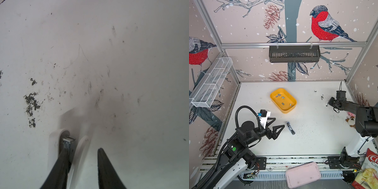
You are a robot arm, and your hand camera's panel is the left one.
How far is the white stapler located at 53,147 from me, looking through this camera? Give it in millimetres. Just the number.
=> 103
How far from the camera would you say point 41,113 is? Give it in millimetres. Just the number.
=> 139
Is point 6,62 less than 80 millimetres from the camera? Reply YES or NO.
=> NO.
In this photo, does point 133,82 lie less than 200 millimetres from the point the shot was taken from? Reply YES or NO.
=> YES.
